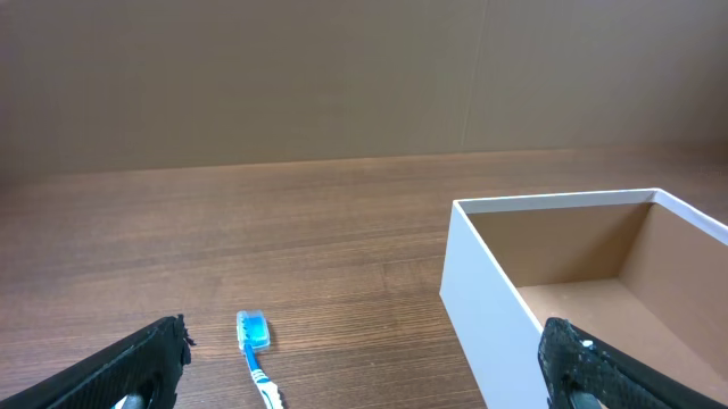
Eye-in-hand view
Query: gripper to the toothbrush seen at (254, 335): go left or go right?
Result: left
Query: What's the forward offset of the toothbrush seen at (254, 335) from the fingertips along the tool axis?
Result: 0.144 m
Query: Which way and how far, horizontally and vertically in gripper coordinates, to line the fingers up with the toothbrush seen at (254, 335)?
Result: 0.085 m left, 0.147 m down
